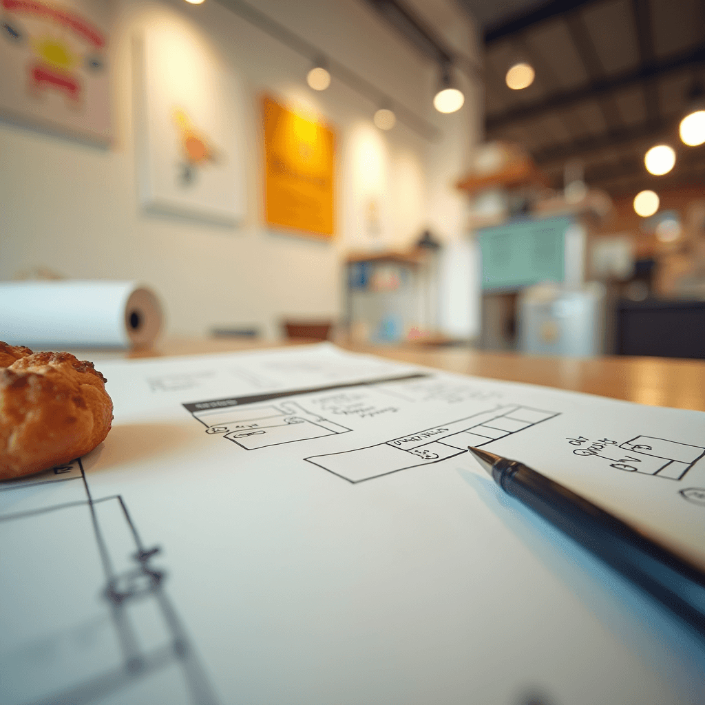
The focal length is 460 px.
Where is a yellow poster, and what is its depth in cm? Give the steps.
Location: (298, 171)
Edges: (286, 108), (310, 232)
Span in the image = √((310 - 286)² + (232 - 108)²) = 126 px
Actual span ≈ 57.2 cm
Depth = focal length · actual span / span in the image = 460 · 57.2 / 126 = 208.8 cm
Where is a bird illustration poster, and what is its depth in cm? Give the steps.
Location: (186, 124)
Edges: (165, 12), (205, 220)
Span in the image = √((205 - 165)² + (220 - 12)²) = 212 px
Actual span ≈ 75.8 cm
Depth = focal length · actual span / span in the image = 460 · 75.8 / 212 = 164.5 cm
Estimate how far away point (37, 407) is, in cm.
45.1
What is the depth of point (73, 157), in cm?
142.3
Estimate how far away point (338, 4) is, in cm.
230.5
